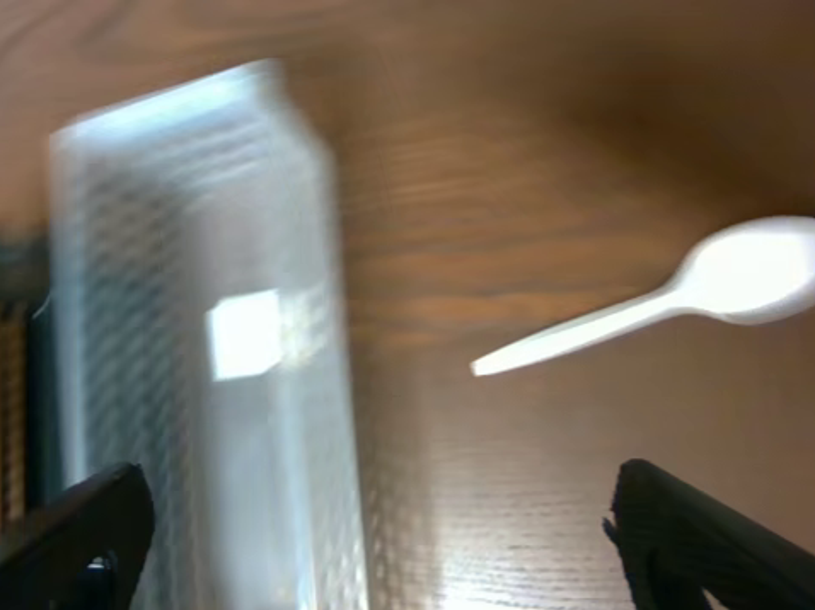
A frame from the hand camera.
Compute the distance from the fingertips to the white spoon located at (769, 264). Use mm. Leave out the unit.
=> 244
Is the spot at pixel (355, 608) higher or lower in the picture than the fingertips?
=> lower
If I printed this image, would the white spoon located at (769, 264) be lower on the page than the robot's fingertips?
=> no
